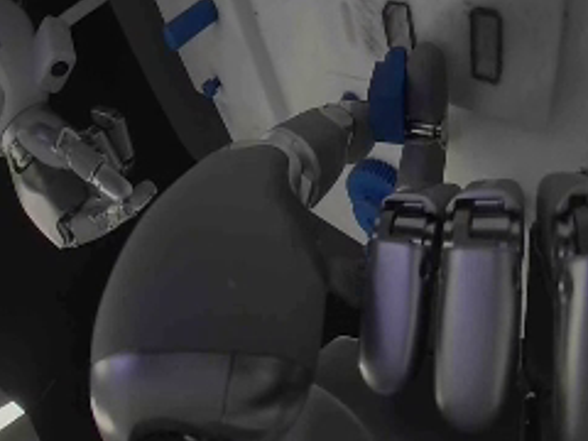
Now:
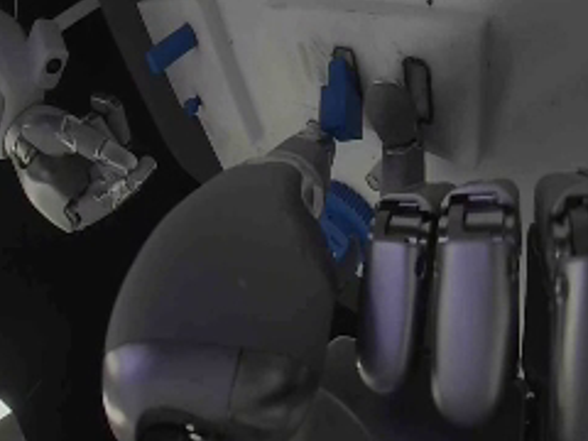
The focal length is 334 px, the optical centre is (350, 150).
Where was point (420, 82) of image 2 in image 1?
[488, 35]
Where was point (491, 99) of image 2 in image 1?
[565, 55]
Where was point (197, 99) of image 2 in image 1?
[215, 80]
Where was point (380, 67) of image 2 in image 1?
[442, 21]
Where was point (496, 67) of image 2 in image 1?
[573, 18]
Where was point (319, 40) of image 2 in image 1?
out of view
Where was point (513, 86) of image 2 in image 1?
out of view
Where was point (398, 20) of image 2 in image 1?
out of view
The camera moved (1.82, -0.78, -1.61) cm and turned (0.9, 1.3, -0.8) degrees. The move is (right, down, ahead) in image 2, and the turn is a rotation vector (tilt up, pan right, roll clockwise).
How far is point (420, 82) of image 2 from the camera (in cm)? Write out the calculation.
Match in image 1: (488, 35)
Lens distortion: too large to triangulate
Estimated depth ~ 11.9 cm
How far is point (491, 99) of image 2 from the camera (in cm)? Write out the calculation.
Match in image 1: (565, 55)
Lens distortion: too large to triangulate
Estimated depth ~ 11.2 cm
